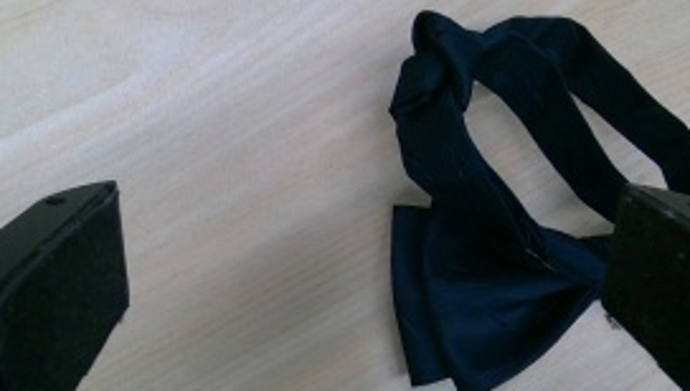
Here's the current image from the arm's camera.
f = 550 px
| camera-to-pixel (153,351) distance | 5.8 in. |
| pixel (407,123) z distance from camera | 5.7 in. |
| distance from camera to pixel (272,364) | 5.9 in. |
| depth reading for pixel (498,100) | 6.5 in. |
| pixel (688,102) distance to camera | 6.7 in. |
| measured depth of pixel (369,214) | 6.2 in. |
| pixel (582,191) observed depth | 6.4 in. |
